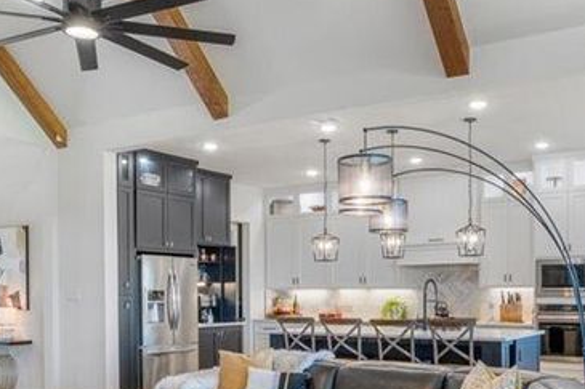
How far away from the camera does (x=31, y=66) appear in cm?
737

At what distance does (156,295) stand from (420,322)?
311cm

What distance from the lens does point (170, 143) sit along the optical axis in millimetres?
7318

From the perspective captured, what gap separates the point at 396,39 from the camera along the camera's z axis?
540 cm

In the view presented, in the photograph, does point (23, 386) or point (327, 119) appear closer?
point (327, 119)

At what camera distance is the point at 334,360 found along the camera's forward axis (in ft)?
15.9

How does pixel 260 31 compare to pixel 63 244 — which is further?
pixel 63 244

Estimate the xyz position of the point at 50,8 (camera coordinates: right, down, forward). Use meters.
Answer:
(-1.25, -0.94, 3.85)

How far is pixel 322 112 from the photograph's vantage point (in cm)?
599

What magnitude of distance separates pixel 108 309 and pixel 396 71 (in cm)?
389

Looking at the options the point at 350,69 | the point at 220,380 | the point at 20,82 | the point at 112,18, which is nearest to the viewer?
the point at 112,18

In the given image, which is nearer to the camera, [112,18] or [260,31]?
[112,18]

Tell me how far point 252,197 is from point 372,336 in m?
4.04

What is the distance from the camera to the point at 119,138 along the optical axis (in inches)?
291

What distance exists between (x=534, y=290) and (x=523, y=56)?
397 centimetres

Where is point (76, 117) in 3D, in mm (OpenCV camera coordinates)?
(-2285, -767, 7663)

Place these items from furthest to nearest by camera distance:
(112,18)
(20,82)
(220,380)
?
(20,82) → (220,380) → (112,18)

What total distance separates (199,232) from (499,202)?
12.3 ft

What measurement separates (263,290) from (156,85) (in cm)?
440

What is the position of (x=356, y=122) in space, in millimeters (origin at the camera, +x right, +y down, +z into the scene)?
(634, -661, 6766)

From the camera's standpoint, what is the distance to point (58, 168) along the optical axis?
7903mm

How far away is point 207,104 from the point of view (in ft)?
21.3

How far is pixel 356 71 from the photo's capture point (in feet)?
19.0
